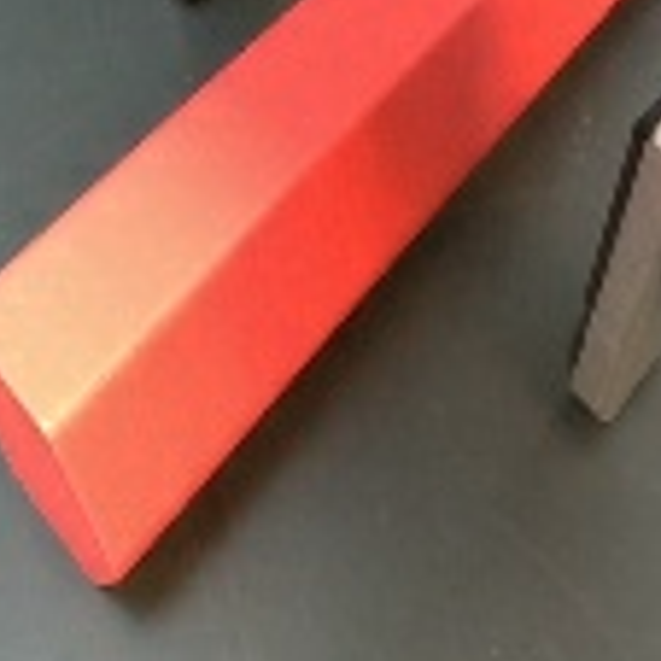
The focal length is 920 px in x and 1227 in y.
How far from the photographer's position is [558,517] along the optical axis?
0.125 m

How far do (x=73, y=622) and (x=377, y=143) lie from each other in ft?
0.197

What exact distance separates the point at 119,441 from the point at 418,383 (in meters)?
0.049

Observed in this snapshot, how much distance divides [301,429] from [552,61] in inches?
2.26

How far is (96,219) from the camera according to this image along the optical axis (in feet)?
0.351

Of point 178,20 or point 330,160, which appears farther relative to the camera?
point 178,20

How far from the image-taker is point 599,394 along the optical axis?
0.408 ft

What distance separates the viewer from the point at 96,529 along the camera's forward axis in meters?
0.102

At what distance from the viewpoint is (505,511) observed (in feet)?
0.411

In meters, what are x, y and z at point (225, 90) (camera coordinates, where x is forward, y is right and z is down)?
(0.117, -0.013, -0.023)

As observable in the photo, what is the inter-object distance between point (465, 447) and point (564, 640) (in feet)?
0.078

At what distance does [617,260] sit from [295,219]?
41 millimetres

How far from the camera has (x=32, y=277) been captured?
10.3 cm

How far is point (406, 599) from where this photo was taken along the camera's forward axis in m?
0.119

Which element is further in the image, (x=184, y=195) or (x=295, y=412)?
(x=295, y=412)

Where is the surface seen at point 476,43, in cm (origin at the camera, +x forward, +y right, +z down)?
(12.8, 2.0, -3.0)

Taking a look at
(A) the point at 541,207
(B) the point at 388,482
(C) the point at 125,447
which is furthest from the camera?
(A) the point at 541,207

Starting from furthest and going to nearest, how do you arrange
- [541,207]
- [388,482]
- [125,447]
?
1. [541,207]
2. [388,482]
3. [125,447]

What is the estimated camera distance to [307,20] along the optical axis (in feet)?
0.403

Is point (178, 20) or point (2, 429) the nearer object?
point (2, 429)

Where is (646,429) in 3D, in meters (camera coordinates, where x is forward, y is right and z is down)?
(0.132, 0.045, 0.011)

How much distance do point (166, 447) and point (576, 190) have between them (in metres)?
0.079

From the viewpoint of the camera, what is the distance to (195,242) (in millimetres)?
106
